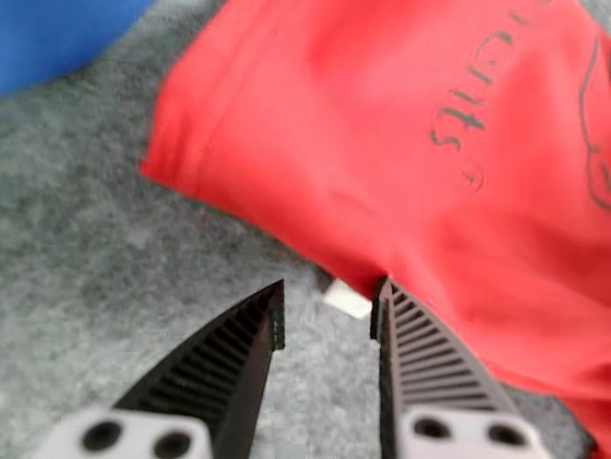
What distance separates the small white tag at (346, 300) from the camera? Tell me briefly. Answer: Along the camera's viewing axis, the small white tag at (346, 300) is 14.3 cm out.
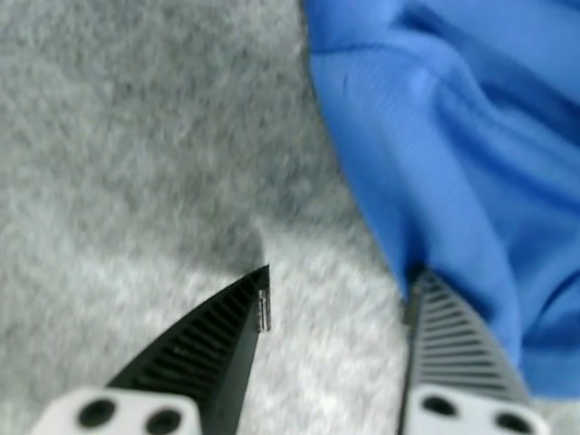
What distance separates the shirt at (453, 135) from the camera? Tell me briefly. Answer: Along the camera's viewing axis, the shirt at (453, 135) is 11.2 cm out.
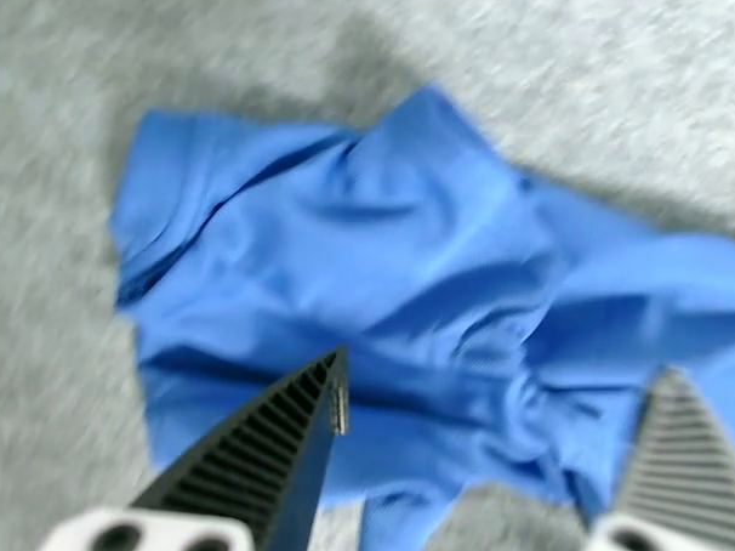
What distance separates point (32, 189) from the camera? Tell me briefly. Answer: Along the camera's viewing axis, point (32, 189) is 21.0 cm out.
